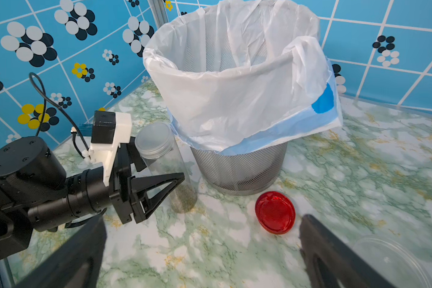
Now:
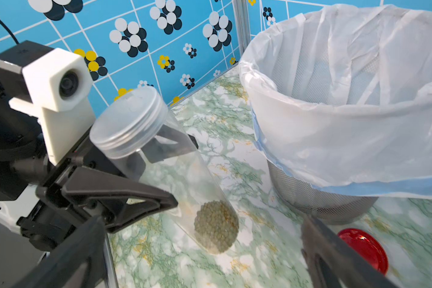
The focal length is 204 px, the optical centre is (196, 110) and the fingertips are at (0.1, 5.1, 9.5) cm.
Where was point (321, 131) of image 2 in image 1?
[213, 98]
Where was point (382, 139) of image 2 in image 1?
[260, 97]
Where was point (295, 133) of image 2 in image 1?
[194, 105]
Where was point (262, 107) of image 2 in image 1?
[165, 88]
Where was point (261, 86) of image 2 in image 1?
[159, 66]
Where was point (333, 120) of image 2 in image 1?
[219, 85]
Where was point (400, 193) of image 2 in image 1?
[279, 139]
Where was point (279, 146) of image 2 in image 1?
[187, 124]
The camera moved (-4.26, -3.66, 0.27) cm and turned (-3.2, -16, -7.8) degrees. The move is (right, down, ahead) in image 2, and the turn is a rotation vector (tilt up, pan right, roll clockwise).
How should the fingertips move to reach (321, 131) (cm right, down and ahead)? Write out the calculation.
Match in image 1: (213, 98)
Lens distortion: small
With the camera's turn undone = (213, 98) rotated by (3.2, 16, 7.8) degrees = (276, 92)
Disparity in x = 276 - 321 = -45 px
Pixels from centre = 276 - 196 = 80 px
Depth = (focal length * move right - pixels from centre * move ahead) / disparity = (204 * (-4.26) - 80 * 0.27) / (-45) = (-869.04 - 21.6) / (-45) = -890.64 / (-45) = 19.8 cm
Right of the camera: about 12.0 cm
Down from the camera: about 1.9 cm
From the fingertips = (right, down, depth) - fingertips = (12.0, 1.9, 19.8) - (0.1, 5.1, 9.5) = (11.9, -3.2, 10.3) cm
Between the fingers? no
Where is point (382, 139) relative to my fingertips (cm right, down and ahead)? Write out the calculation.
Match in image 1: (260, 97)
Lens distortion: small
With the camera's turn undone = (260, 97) rotated by (3.2, 16, 7.8) degrees = (333, 97)
Disparity in x = 333 - 382 = -49 px
Pixels from centre = 333 - 196 = 137 px
Depth = (focal length * move right - pixels from centre * move ahead) / disparity = (204 * (-4.26) - 137 * 0.27) / (-49) = (-869.04 - 36.99) / (-49) = -906.03 / (-49) = 18.5 cm
Right of the camera: about 16.8 cm
Down from the camera: about 2.4 cm
From the fingertips = (right, down, depth) - fingertips = (16.8, 2.4, 18.5) - (0.1, 5.1, 9.5) = (16.7, -2.7, 9.0) cm
Between the fingers? no
